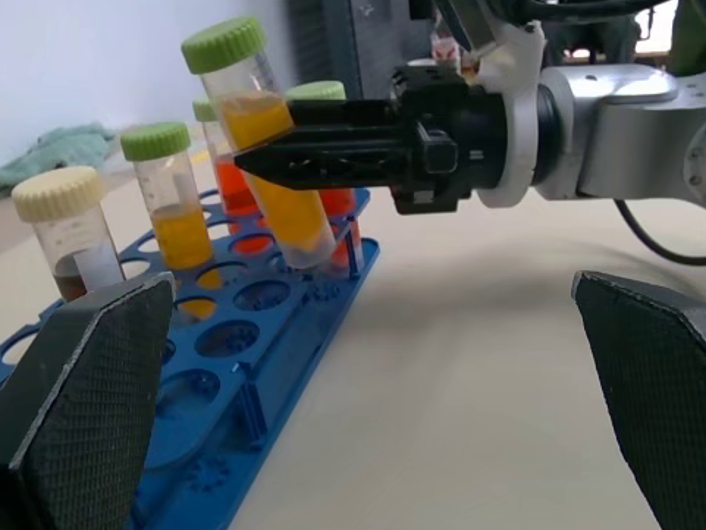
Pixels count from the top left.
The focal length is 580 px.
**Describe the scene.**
A blue rack on a pale table holds capped clear tubes with yellow, red and dark contents. A second robot arm with a black gripper reaches in from the right and grips a tilted tube. The dark jaws of the camera's own gripper frame the view on both sides.

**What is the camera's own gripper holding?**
Nothing; its jaws are open, though another robot arm's gripper is at a tube of yellow liquid.

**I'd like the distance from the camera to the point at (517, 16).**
About 0.229 metres.

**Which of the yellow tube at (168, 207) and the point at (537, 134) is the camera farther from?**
It's the yellow tube at (168, 207).

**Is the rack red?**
No, it's blue.

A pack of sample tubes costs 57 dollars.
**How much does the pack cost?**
57 dollars

